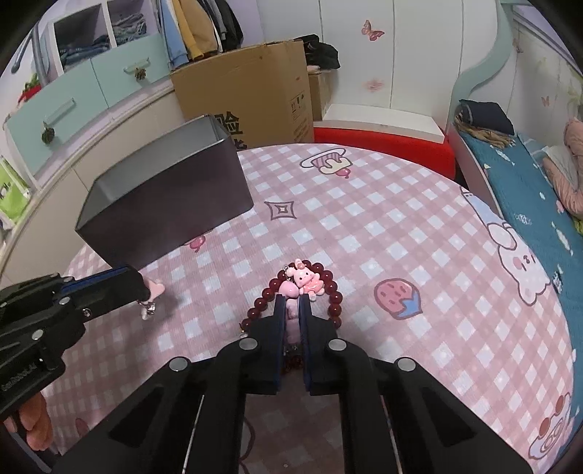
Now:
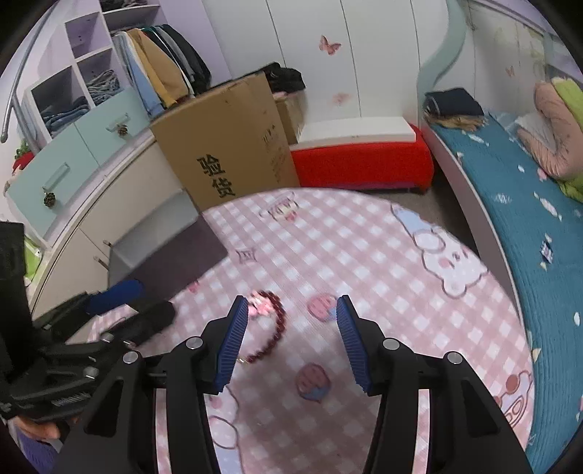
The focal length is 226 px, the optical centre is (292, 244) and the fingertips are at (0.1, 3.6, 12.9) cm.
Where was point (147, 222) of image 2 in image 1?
[148, 150]
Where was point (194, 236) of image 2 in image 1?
[212, 171]
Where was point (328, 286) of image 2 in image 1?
[402, 269]
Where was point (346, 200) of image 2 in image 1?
[412, 170]
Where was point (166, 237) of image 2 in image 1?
[170, 164]
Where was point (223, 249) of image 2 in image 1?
[248, 196]
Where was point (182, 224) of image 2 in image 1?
[198, 148]
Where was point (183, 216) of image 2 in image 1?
[202, 140]
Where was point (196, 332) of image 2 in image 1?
[192, 309]
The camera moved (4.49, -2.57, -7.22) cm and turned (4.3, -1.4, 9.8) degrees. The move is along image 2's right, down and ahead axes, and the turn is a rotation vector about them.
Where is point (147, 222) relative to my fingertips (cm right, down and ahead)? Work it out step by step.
In image 1: (148, 150)
Lens distortion: too large to triangulate
Depth by eye ≈ 26.5 cm
Right of the camera ≈ -20.1 cm
Down from the camera ≈ -3.0 cm
From the fingertips = (right, down, depth) - fingertips = (-20.1, -3.0, 26.5) - (0.1, 3.6, 12.9) = (-20.2, -6.6, 13.6) cm
Between the fingers? no
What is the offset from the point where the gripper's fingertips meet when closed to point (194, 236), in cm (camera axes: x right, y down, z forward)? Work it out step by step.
In image 1: (212, 171)
Lens distortion: too large to triangulate
Depth by eye ≈ 22.3 cm
Right of the camera ≈ -10.4 cm
Down from the camera ≈ -0.8 cm
From the fingertips = (right, down, depth) - fingertips = (-10.4, -0.8, 22.3) - (0.1, 3.6, 12.9) = (-10.5, -4.4, 9.4) cm
Between the fingers? no
